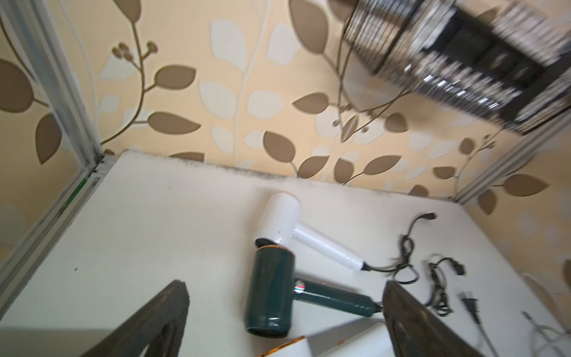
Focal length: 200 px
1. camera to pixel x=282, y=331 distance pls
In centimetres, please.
28.1
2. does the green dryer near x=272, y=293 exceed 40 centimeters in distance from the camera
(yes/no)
No.
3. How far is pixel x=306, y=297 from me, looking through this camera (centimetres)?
33.4
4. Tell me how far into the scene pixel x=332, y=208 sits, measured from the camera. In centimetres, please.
54.3
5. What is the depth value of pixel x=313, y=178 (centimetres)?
60.5
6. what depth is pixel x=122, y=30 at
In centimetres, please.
33.7
